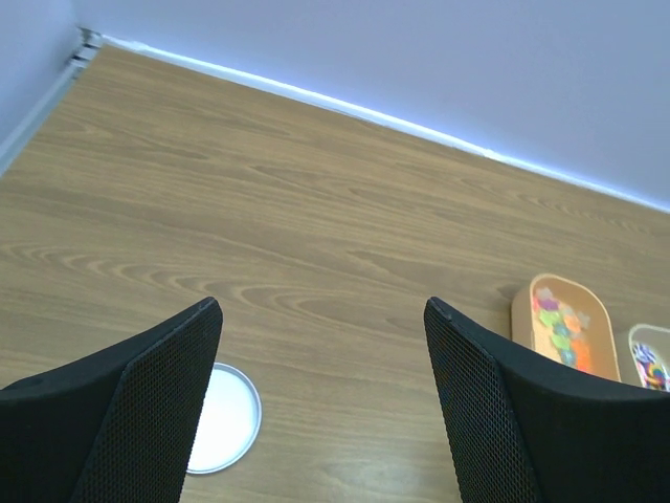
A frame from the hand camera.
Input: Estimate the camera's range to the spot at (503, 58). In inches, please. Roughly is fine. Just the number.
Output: 21
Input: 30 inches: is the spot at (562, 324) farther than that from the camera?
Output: no
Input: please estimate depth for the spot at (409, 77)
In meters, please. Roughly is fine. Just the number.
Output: 0.57
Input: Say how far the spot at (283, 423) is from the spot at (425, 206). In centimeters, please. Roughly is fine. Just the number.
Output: 32
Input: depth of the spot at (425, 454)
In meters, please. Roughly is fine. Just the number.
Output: 0.37
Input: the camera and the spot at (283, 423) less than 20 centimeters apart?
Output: no
